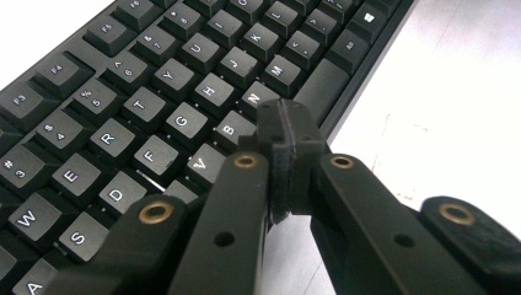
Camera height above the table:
12 cm
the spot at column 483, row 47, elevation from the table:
0 cm
